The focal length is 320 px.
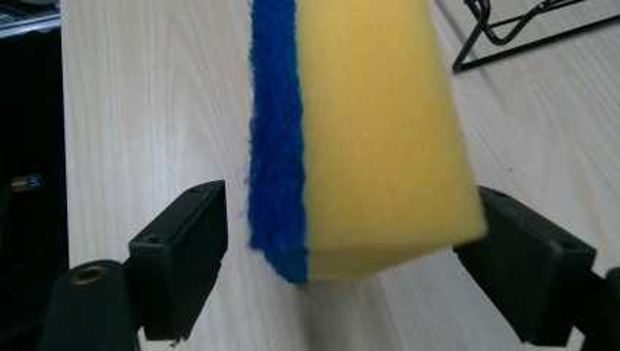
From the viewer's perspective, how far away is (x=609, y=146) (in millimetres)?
167

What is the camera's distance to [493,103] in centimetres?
17.8

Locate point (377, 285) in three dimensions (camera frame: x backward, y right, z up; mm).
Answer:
(-146, 32, -51)

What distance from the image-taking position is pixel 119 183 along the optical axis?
16.6cm

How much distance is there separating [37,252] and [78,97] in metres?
0.145

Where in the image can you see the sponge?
(364,139)

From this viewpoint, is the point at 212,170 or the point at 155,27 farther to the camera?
the point at 155,27

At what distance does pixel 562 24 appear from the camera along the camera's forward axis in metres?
0.196

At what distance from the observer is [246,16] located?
0.204 metres

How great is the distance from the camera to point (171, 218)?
7.3cm

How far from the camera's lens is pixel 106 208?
16.1cm

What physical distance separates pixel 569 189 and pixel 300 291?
5.68 inches

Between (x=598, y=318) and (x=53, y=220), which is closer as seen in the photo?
(x=598, y=318)

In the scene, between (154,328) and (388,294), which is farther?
(388,294)

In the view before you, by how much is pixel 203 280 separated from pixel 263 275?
73 mm

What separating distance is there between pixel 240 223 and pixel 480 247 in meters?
0.108

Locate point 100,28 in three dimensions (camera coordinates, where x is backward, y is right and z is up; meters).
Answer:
(-0.203, -0.135, 0.095)

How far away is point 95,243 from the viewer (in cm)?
15.5
